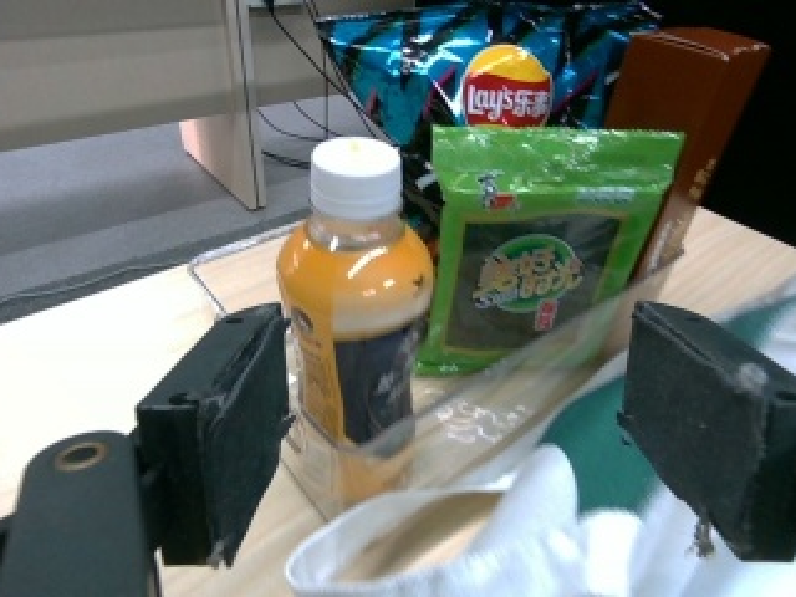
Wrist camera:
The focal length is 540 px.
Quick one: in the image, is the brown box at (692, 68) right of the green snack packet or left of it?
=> right
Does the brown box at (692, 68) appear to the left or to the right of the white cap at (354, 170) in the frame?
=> right
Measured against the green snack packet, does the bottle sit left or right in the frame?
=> left
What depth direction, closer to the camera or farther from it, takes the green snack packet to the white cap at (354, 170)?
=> closer
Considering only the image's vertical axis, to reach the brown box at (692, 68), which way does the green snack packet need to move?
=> up
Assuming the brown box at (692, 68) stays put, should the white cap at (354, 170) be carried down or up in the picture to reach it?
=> up
